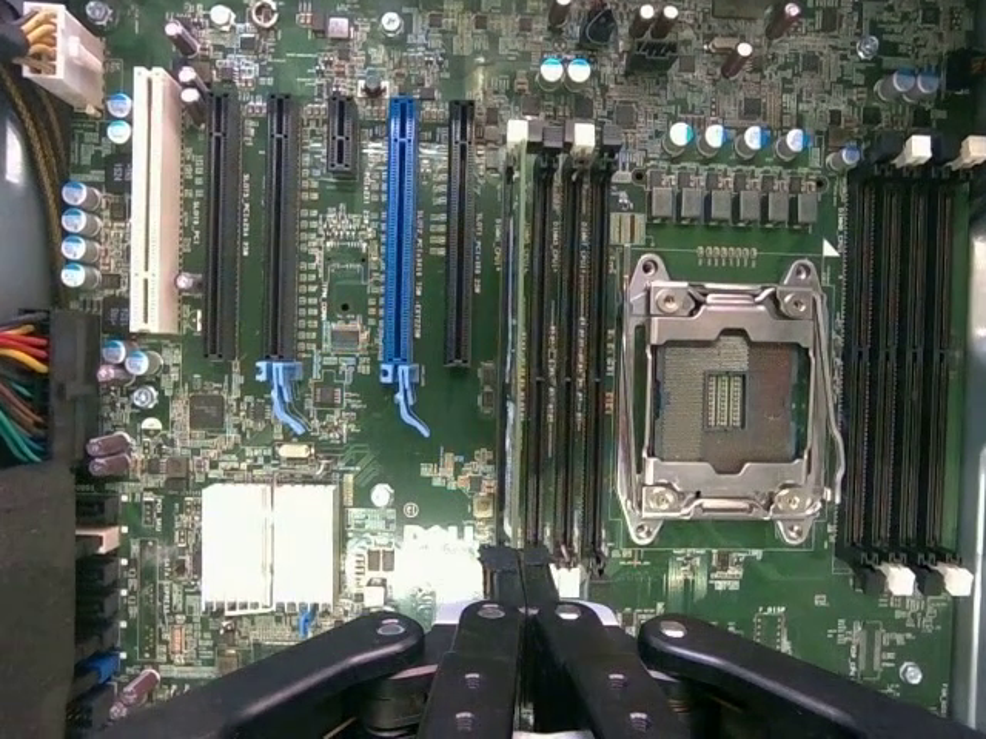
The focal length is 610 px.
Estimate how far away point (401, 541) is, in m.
0.22
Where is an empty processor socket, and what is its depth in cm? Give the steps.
Position in the image: (726, 397)
Edges: (730, 519), (733, 285)
Size in the image = √((733 − 730)² + (519 − 285)²) = 234 px
Actual size ≈ 8.3 cm
Depth = focal length × actual size / size in the image = 610 × 8.3 / 234 = 21.6 cm
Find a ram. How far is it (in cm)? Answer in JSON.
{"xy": [509, 353], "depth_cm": 20.9}
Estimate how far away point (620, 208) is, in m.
0.22
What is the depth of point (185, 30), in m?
0.20
